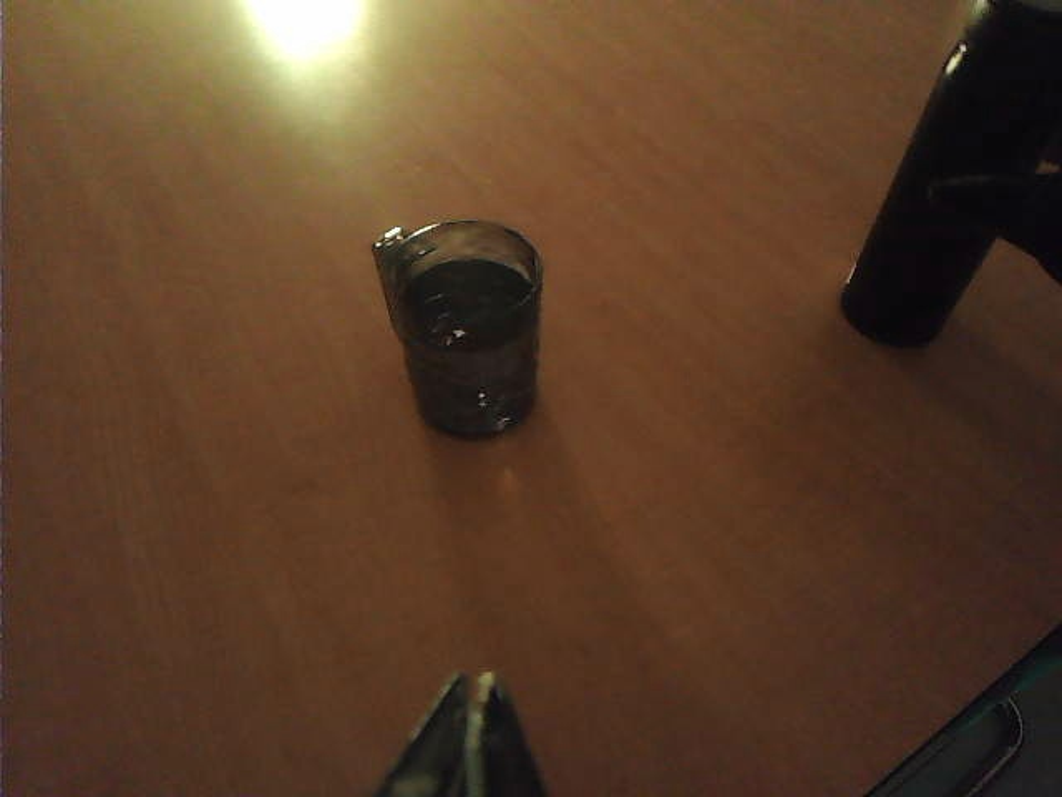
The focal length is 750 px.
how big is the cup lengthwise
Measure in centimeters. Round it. 12 cm
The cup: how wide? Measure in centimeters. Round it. 7 cm
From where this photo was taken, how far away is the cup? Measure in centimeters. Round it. 43 cm
